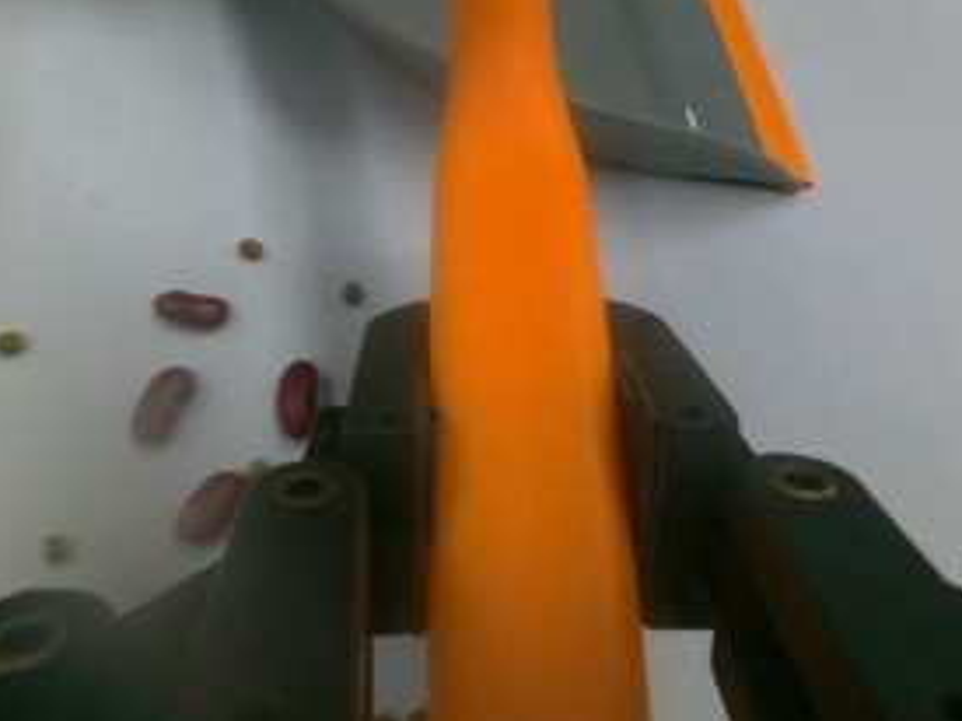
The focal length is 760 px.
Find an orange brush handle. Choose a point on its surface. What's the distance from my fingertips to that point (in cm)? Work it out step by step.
Where the fingertips would meet: pixel (502, 379), depth ≈ 11.2 cm
Orange brush handle: pixel (533, 607), depth ≈ 7.3 cm
Forward = object depth - fingertip depth = 7.3 - 11.2 = -3.9 cm
Right of the fingertips ≈ 0.0 cm
Down from the fingertips ≈ 1.9 cm
Distance = √(forward² + right² + down²) = √((-3.9)² + 0.0² + 1.9²) = 4.3 cm
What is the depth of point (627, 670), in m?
0.072
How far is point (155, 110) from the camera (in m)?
0.185
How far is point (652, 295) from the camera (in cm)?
17.8
